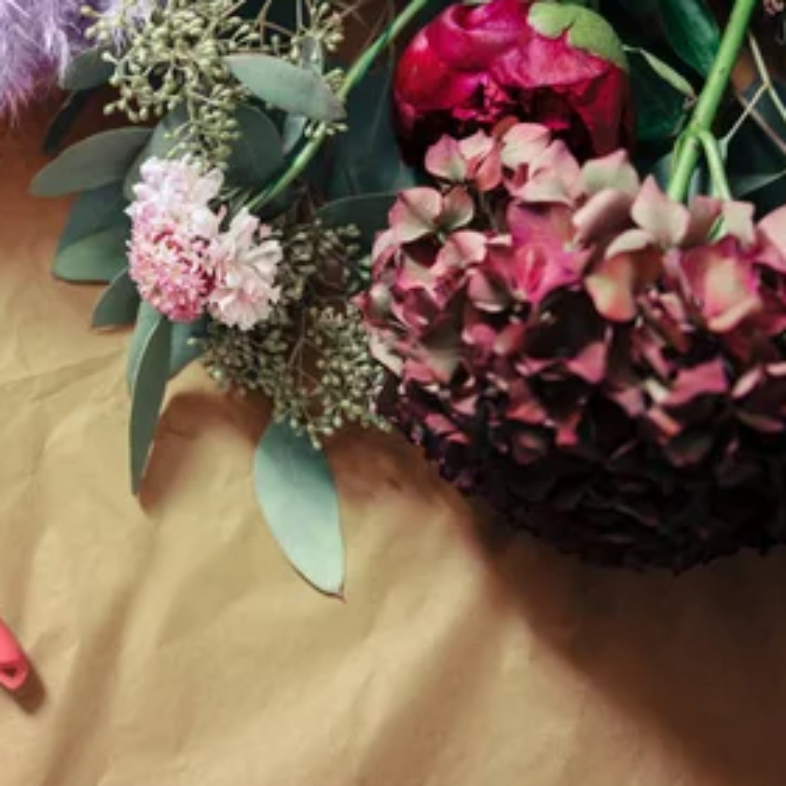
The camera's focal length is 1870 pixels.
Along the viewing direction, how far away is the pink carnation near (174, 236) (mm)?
562
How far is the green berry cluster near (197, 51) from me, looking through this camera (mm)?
562
